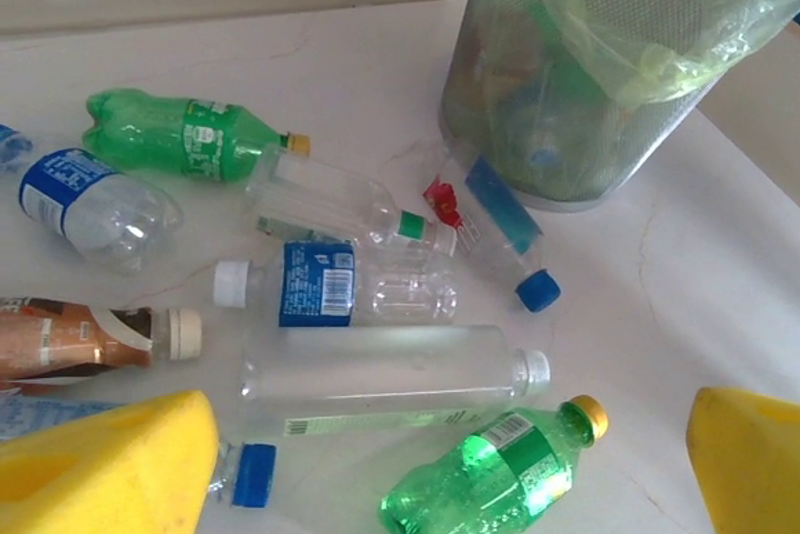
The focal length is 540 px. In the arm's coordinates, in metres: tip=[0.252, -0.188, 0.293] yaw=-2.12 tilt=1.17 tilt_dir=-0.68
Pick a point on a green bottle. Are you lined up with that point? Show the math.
Green bottle: at (479, 496)
Spot straight below the gripper: below the image
Gap right in the image: about 0.083 m
Gap up in the image: about 0.042 m
Image right, in the arm's axes = (cos(yaw), sin(yaw)) = (cos(-2.12), sin(-2.12)) = (-0.522, -0.853)
Image up, in the arm's axes = (-sin(yaw), cos(yaw)) = (0.853, -0.522)
Move = gap right * image right + gap up * image up = 0.083 * (-0.522, -0.853) + 0.042 * (0.853, -0.522) = (-0.007, -0.093) m
Target = tip + move = (0.252, -0.188) + (-0.007, -0.093) = (0.245, -0.281) m
Distance to move = sqrt((-0.007)^2 + (-0.093)^2) = 0.093 m
Lined up (within 0.02 m)? 0.093 >= 0.02, so no
